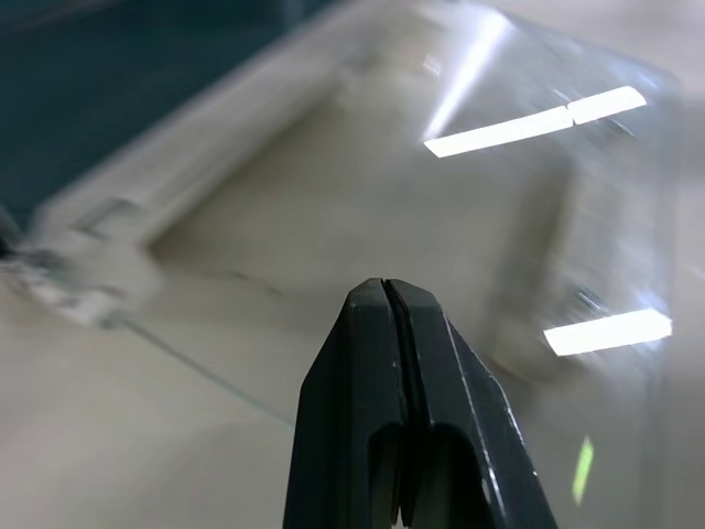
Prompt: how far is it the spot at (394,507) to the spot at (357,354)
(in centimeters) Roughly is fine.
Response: 2 centimetres

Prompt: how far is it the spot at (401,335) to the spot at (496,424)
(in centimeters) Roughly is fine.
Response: 2 centimetres

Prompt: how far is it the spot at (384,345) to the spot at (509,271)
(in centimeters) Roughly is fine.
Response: 11 centimetres

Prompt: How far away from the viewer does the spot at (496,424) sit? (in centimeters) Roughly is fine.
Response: 6 centimetres

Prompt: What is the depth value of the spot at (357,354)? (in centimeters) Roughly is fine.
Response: 6 centimetres

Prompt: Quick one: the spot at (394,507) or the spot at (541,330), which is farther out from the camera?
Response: The spot at (541,330)

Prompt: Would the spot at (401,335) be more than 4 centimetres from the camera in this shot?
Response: Yes

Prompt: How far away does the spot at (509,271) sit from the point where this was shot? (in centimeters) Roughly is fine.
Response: 16 centimetres

